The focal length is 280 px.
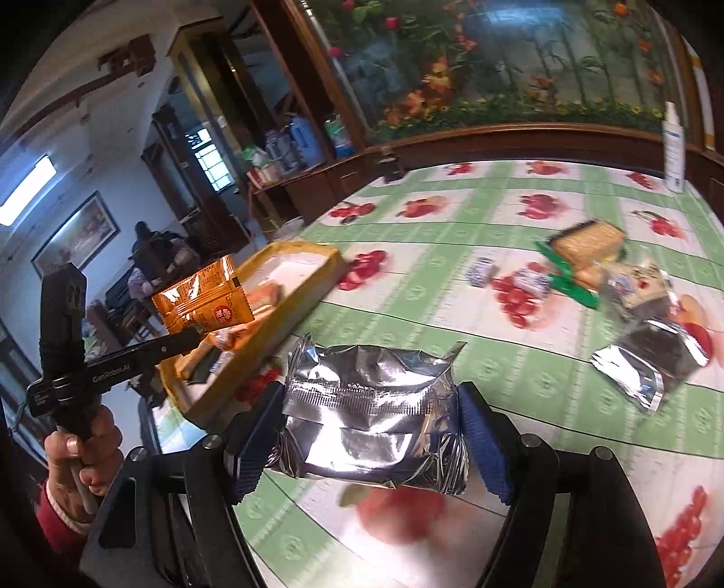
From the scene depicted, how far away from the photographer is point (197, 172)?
9.639 feet

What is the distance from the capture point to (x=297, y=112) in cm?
149.6

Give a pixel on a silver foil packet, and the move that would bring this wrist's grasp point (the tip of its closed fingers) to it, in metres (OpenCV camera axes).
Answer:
(371, 412), offset (0.000, -0.002, -0.037)

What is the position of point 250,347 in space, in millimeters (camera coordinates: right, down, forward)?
(-133, 39, 291)

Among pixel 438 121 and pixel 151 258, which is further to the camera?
pixel 151 258

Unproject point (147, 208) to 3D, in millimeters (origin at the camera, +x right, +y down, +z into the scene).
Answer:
(-3905, -1819, 3500)

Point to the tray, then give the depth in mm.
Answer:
(312, 290), 343 mm

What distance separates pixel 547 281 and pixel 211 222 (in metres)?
4.117

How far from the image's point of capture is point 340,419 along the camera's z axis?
0.306 ft

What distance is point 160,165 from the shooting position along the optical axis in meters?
3.276

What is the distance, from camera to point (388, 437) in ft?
0.287

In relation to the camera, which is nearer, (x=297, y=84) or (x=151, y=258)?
(x=297, y=84)

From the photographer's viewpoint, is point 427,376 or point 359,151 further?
point 359,151

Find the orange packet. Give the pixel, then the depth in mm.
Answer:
(204, 299), 230 mm

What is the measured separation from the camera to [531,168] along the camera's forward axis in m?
0.438

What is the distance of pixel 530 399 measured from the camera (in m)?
0.166

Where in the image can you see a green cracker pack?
[584,253]

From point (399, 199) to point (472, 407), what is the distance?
51.6 cm

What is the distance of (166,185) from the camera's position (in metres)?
3.513

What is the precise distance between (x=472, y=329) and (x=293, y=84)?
1.773 metres

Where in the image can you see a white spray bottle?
[673,149]

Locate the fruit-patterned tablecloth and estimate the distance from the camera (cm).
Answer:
(453, 253), 32.7 cm

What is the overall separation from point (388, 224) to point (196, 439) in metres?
0.429
